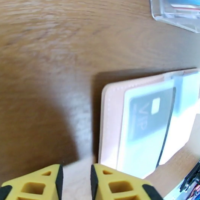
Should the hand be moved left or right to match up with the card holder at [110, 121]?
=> right
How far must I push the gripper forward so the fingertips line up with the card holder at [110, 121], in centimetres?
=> 1.5
